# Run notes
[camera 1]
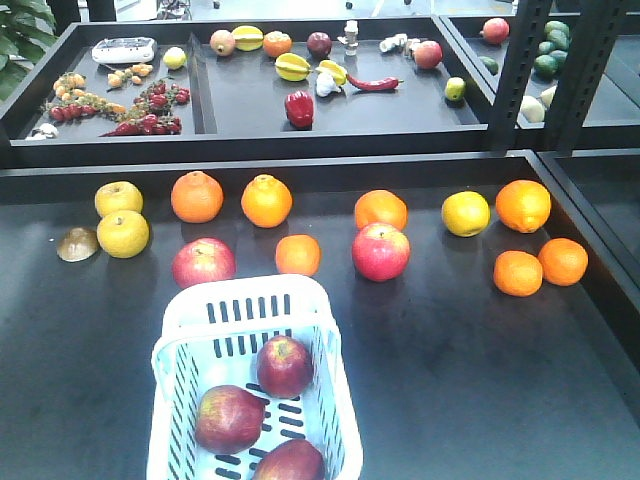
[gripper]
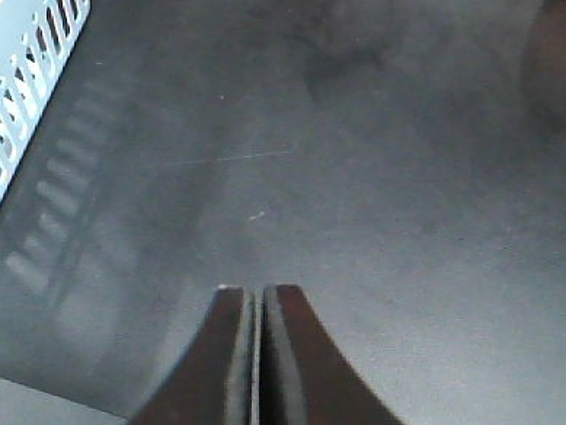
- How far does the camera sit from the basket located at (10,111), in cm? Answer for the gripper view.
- 41.6 centimeters or so.
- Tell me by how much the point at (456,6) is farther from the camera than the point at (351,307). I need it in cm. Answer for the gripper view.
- Depth difference is 10.4 centimeters.
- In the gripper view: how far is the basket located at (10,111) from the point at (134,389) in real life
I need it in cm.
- Straight line: 17.3 centimeters.
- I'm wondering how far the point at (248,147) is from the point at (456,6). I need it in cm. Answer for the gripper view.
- It comes to 18.7 centimeters.
